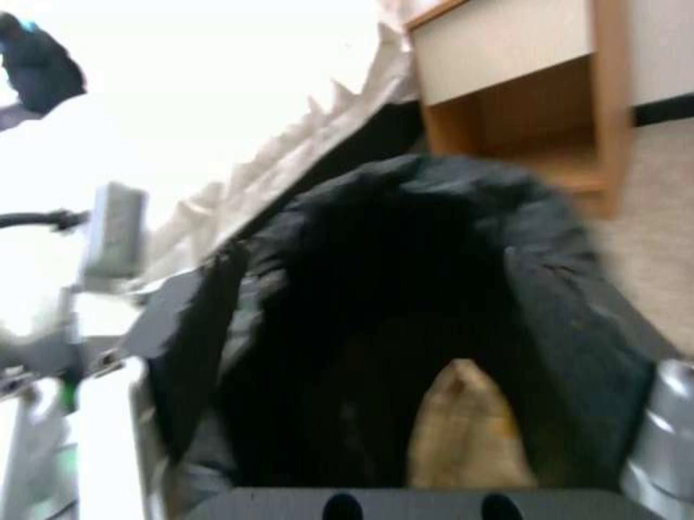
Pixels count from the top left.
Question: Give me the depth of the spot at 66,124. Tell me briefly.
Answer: About 467 millimeters from the camera.

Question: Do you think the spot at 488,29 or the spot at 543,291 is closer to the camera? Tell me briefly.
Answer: The nearer one is the spot at 543,291.

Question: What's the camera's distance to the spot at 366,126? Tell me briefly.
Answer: Around 906 millimeters.

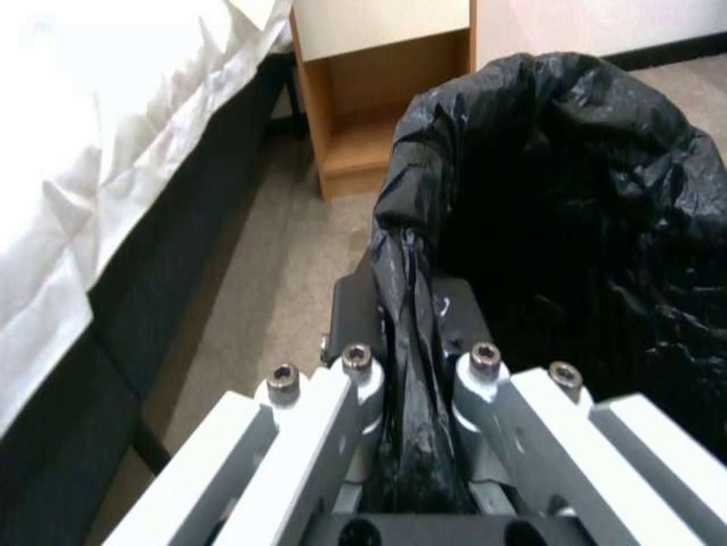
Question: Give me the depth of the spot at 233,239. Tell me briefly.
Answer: About 982 millimeters from the camera.

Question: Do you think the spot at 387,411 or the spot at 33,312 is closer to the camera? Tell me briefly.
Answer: The nearer one is the spot at 387,411.

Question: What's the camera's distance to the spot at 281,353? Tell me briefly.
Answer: Around 714 millimeters.

